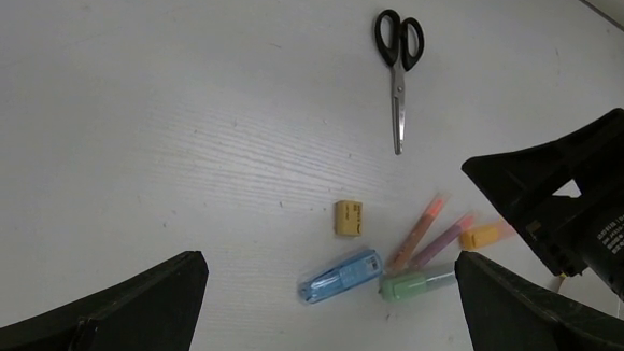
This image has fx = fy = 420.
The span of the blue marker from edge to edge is 2.4 cm.
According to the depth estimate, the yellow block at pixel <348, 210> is 39.3 cm from the camera.
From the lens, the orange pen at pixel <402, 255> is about 42.7 cm away.
